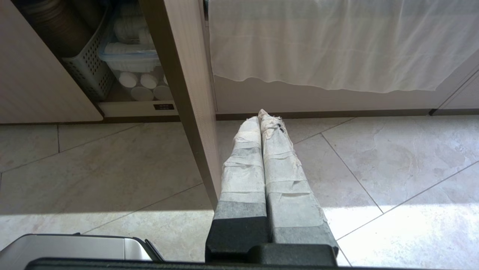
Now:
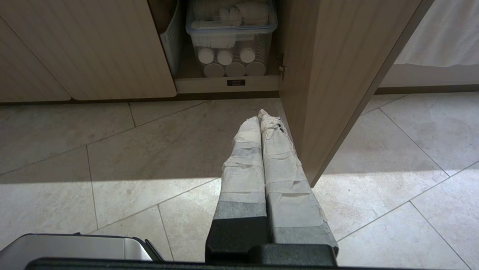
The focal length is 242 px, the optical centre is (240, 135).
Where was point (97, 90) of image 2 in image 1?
[15, 114]
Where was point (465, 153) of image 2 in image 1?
[404, 186]
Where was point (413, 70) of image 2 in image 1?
[352, 95]
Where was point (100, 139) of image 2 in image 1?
[19, 166]
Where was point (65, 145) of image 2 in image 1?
out of view
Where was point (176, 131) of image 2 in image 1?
[100, 158]
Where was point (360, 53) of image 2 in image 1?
hidden
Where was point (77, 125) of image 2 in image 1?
out of view
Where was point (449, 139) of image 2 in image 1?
[389, 170]
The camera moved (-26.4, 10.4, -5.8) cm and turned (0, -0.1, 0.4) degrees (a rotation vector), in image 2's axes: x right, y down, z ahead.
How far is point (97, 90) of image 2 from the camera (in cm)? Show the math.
Match in image 1: (15, 114)
Lens distortion: small
Without the rotation = (15, 114) rotated by (0, 0.1, -0.4) degrees = (16, 116)
Disparity in x = 16 - 97 = -81 px
Pixels from centre = 16 - 240 = -224 px
Depth = (focal length * move right - pixels from centre * move ahead) / disparity = (242 * (-26.4) - (-224) * (-5.8)) / (-81) = (-6388.8 - 1299.2) / (-81) = -7688 / (-81) = 94.9 cm
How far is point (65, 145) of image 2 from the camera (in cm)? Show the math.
Match in image 1: out of view, so can't triangulate
Depth by eye ~ 91.2 cm
